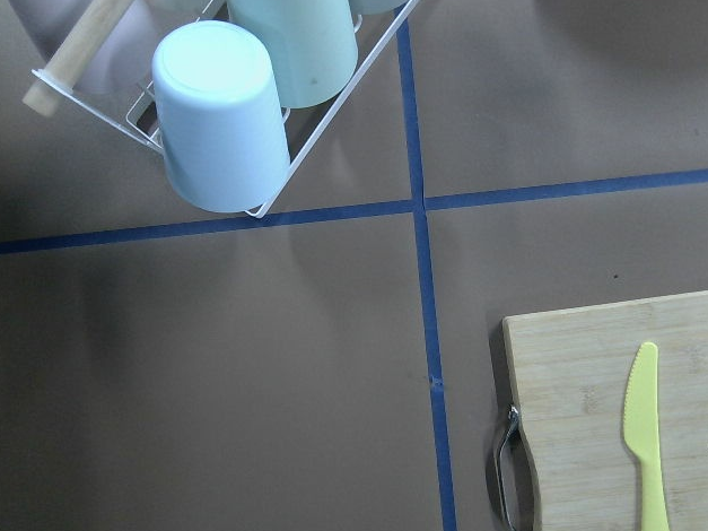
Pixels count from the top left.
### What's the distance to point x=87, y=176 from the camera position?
I'd say 407 mm.

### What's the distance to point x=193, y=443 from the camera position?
I'd say 385 mm.

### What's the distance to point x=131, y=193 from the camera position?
I'd say 404 mm.

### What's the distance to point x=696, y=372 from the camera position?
I'd say 352 mm.

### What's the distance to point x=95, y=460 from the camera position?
I'd say 389 mm.

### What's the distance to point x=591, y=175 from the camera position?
I'd say 381 mm.

